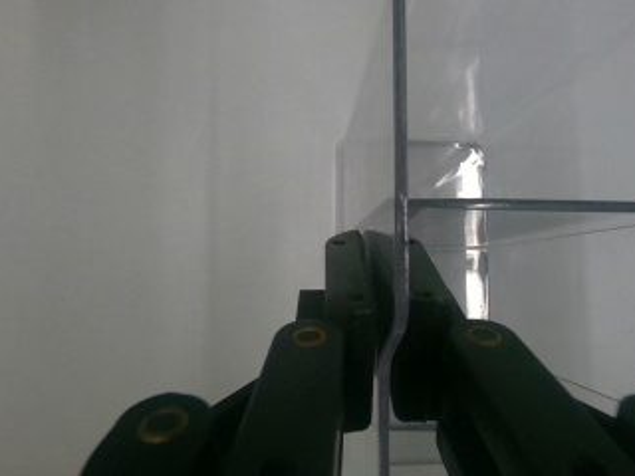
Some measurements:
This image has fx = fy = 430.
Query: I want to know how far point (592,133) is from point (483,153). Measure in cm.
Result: Roughly 5.0 centimetres in a straight line.
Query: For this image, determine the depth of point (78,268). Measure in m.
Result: Approximately 0.163 metres.
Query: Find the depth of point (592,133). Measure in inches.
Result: Roughly 7.1 inches.
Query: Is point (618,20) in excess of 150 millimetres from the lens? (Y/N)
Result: Y
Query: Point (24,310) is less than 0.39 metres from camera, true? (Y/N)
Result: Y
